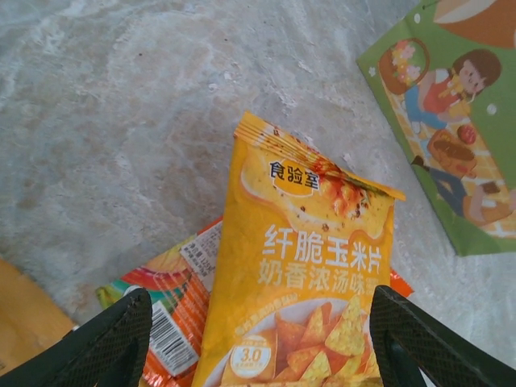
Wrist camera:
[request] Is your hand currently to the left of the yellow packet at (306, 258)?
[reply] Yep
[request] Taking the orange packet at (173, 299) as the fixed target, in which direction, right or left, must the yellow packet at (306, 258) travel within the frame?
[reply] left
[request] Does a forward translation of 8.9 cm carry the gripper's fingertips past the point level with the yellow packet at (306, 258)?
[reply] Yep
